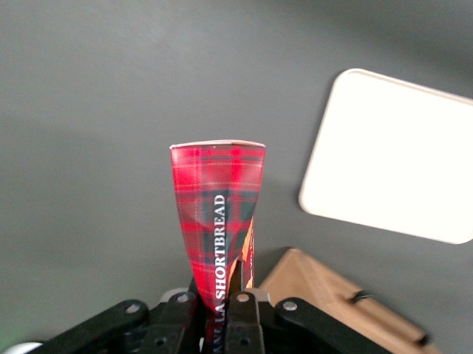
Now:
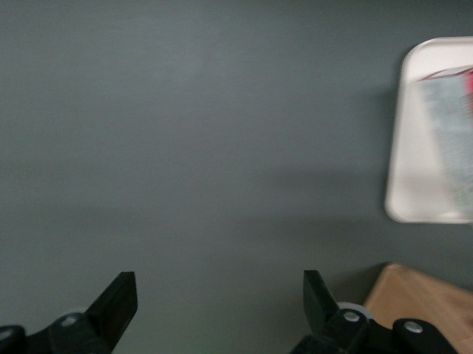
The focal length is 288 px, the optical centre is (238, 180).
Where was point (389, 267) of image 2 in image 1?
[292, 250]
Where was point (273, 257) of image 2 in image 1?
hidden
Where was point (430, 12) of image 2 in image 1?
[361, 46]
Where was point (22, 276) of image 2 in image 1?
out of view
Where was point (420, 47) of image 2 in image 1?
[350, 72]
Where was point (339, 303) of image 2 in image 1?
[245, 276]
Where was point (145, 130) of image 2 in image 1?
[96, 80]
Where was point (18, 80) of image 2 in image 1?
out of view
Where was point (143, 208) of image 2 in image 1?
[78, 155]
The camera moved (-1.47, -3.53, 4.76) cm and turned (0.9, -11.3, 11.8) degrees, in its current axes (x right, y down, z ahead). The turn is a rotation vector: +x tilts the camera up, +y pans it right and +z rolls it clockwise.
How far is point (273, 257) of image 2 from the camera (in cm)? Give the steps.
Same point in image 1: hidden, so can't triangulate
Depth ≈ 49.4 cm
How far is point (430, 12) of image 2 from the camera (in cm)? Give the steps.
Same point in image 1: (361, 46)
Lens distortion: small
Corrected for the turn = (361, 46) rotated by (-0.9, 11.3, -11.8) degrees = (399, 8)
Parallax in x = 399 - 430 = -31 px
Pixels from centre = 399 - 238 = 161 px
Depth = (focal length * move right - pixels from centre * move ahead) / parallax = (288 * (-1.47) - 161 * 4.76) / (-31) = (-423.36 - 766.36) / (-31) = -1189.72 / (-31) = 38.4 cm
